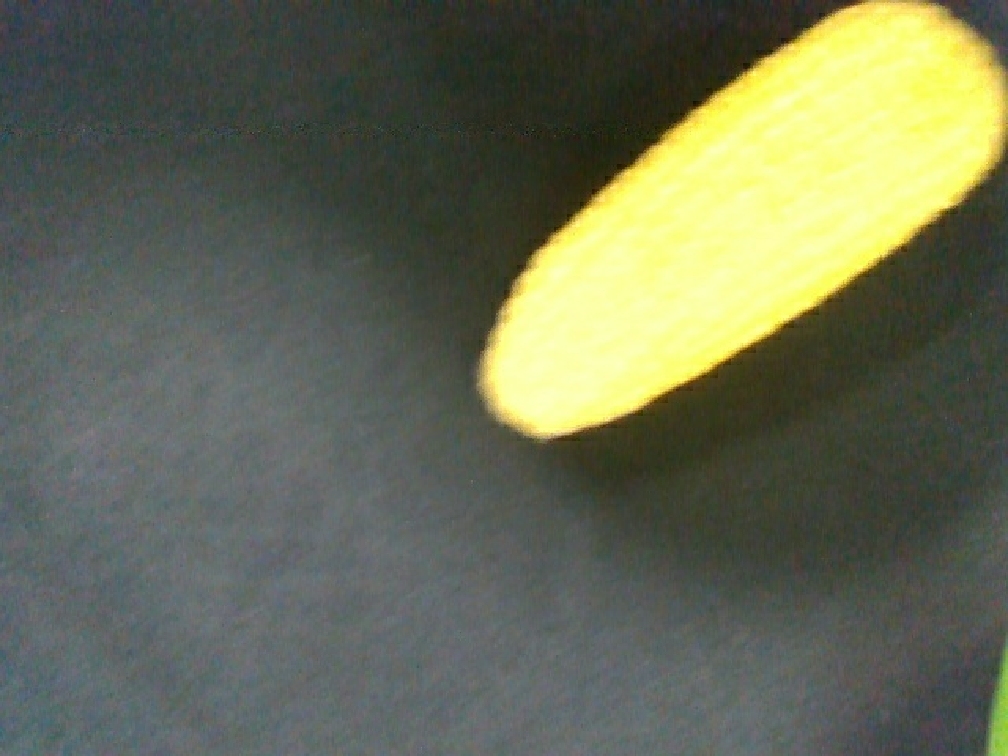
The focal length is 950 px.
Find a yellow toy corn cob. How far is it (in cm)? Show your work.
Position in the image: (813, 166)
Edges: (671, 129), (801, 313)
Size in pixels = √((801 − 671)² + (313 − 129)²) = 225 px
Physical size ≈ 3.5 cm
Depth = focal length × physical size / size in pixels = 950 × 3.5 / 225 = 14.8 cm
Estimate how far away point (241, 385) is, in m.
0.171
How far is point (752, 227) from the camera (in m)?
0.140
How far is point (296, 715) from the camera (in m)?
0.170
